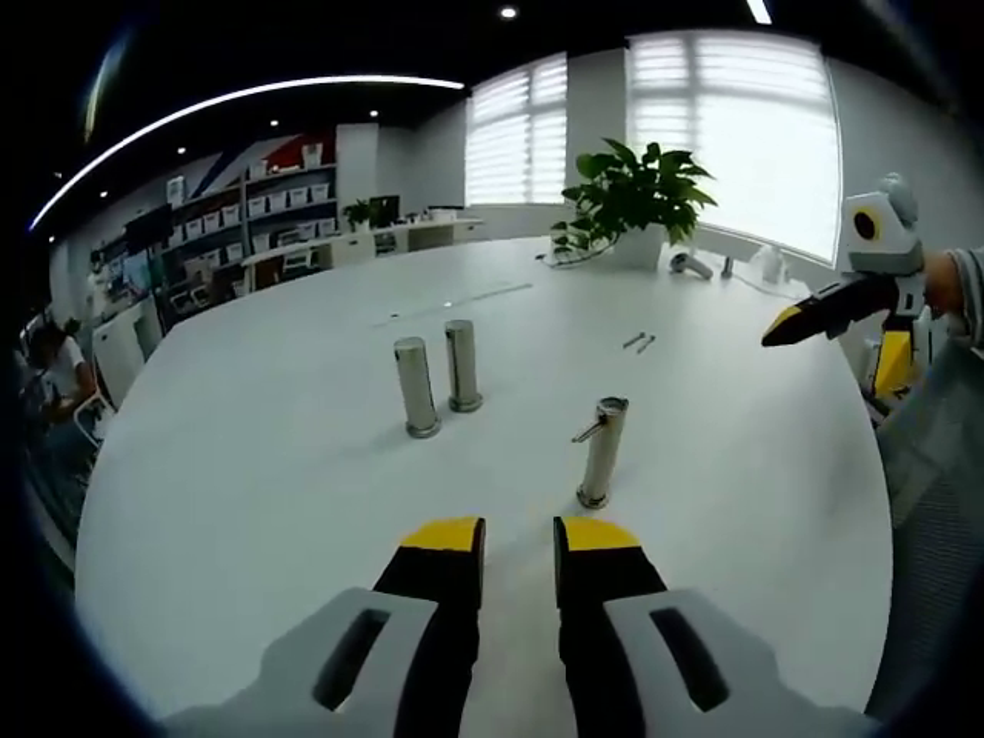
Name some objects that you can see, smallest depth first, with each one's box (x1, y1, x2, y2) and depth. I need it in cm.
1. silver metal cylinder: [572, 397, 629, 509], 14.0 cm
2. silver metal cylinder: [394, 337, 440, 438], 18.7 cm
3. silver metal cylinder: [444, 320, 483, 412], 23.6 cm
4. green potted plant: [552, 138, 716, 269], 69.2 cm
5. green potted plant: [343, 200, 372, 232], 270.0 cm
6. black computer monitor: [371, 195, 400, 228], 308.1 cm
7. white storage box: [268, 191, 288, 212], 332.1 cm
8. white storage box: [289, 186, 309, 208], 350.1 cm

